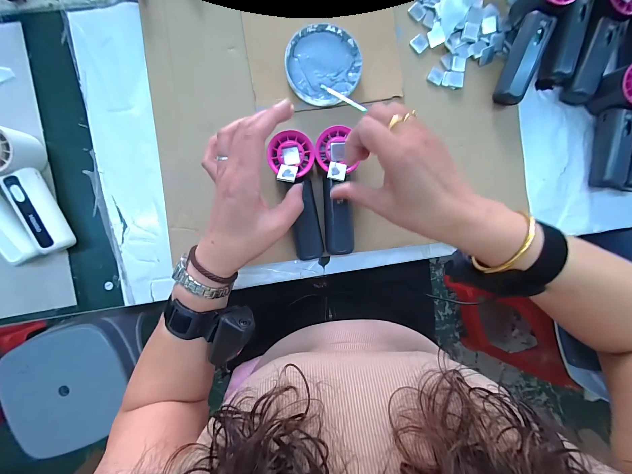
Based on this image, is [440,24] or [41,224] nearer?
[41,224]

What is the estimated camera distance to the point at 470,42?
1.249 ft

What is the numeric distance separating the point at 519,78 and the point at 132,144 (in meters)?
0.521

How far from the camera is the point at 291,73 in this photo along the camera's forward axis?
1.183 feet

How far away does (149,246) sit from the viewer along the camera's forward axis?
1.201ft

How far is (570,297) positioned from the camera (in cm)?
26.0

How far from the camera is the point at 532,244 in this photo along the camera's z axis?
223mm

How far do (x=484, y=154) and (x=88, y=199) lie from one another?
1.813ft

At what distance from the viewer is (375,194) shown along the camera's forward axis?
0.262m

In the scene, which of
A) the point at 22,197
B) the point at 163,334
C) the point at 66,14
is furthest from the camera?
the point at 66,14

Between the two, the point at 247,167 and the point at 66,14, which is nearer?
the point at 247,167

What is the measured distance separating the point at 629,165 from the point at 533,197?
12.2cm

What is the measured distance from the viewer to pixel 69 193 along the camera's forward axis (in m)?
0.358

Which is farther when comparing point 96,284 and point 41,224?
point 96,284

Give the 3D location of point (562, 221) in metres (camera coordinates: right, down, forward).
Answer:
(0.357, -0.022, 0.391)

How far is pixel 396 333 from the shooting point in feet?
1.157

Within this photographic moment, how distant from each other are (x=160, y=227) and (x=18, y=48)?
0.977 feet

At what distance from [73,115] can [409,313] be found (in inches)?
24.79

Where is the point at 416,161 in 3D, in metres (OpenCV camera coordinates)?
(0.083, -0.062, 0.223)

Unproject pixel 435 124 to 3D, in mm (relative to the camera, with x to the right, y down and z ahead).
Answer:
(170, -160, 386)

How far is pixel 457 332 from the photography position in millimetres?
1139

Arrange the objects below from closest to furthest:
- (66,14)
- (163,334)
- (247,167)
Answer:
(247,167)
(163,334)
(66,14)

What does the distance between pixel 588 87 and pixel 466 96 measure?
0.503ft
